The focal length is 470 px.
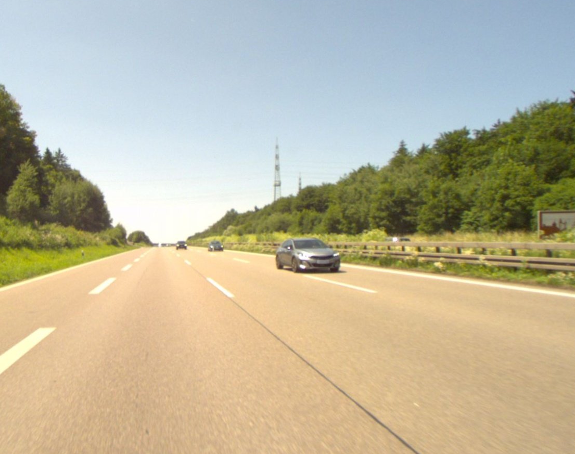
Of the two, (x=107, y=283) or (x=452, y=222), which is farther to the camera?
(x=452, y=222)

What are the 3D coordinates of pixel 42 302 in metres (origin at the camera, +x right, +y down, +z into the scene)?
(-6.83, 2.12, 11.88)

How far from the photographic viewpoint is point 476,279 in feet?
57.8

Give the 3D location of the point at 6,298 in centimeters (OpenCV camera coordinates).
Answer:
(-847, 216, 1254)

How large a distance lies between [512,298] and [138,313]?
9081 mm

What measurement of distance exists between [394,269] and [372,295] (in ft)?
28.6

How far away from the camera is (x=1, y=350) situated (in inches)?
252

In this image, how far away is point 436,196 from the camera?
76.2m

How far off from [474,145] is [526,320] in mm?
87914

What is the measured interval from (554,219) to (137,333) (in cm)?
4465

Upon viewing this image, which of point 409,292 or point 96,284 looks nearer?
point 409,292

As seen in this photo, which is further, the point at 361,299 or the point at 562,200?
the point at 562,200

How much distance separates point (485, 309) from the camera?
11.7 meters

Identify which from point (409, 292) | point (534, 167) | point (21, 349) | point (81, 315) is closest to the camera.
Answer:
point (21, 349)

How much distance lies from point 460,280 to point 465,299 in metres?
4.89

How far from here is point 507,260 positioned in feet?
55.4

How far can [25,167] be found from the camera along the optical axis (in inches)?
2711

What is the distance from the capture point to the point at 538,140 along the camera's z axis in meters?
65.4

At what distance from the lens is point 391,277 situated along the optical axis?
19.3 m

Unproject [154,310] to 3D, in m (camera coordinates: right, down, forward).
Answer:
(-3.19, 1.98, 10.80)

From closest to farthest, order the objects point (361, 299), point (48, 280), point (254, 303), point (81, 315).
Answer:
point (81, 315) → point (254, 303) → point (361, 299) → point (48, 280)

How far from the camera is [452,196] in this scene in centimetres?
7538

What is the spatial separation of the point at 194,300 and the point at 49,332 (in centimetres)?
493
